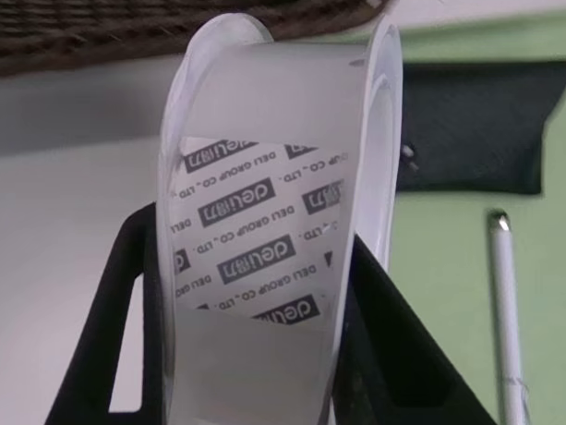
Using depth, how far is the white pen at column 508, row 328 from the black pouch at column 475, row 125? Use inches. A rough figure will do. Approximately 4 in.
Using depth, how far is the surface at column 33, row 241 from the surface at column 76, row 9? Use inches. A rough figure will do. Approximately 5 in.
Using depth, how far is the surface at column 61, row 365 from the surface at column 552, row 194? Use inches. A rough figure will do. Approximately 11 in.
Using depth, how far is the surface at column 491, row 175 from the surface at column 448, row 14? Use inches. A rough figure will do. Approximately 4 in.
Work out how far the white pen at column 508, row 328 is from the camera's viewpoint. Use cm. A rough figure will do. Approximately 34 cm.
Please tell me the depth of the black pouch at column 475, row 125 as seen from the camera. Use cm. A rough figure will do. Approximately 32 cm.
